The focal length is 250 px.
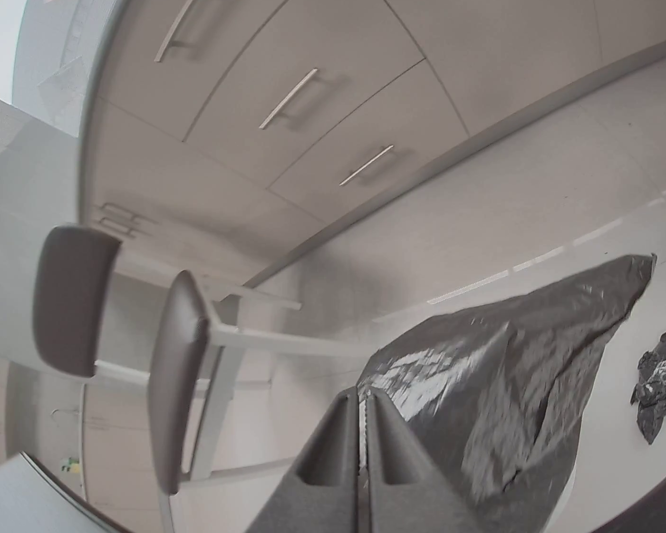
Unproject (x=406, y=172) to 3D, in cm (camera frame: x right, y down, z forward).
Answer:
(17.9, -23.1, 56.4)

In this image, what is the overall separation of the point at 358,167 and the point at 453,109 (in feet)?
0.806

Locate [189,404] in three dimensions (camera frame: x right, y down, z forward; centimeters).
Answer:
(-22.0, 20.6, 31.6)

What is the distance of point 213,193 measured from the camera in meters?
0.585

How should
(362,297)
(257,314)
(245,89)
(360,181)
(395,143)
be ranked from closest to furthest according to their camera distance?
(245,89) < (395,143) < (360,181) < (362,297) < (257,314)

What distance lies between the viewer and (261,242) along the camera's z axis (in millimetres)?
791

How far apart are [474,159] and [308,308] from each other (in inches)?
27.59

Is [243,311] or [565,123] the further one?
[243,311]

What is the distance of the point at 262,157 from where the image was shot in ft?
1.660

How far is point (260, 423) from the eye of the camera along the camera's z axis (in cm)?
86.2

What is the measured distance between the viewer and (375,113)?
42.7cm

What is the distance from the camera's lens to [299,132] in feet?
1.511

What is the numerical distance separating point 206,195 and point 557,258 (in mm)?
815

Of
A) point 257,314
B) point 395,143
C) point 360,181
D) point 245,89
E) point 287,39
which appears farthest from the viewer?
point 257,314

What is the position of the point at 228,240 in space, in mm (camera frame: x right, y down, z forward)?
(-338, -83, 765)

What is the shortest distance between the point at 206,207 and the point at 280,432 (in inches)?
30.40

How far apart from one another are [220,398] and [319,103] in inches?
21.46

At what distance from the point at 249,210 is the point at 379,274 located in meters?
0.400

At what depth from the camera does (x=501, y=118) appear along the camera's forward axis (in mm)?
413

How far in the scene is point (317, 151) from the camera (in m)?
0.505

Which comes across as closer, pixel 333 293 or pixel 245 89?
pixel 245 89

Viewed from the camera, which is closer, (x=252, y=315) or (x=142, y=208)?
(x=142, y=208)

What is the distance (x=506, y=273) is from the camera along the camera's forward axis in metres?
0.438
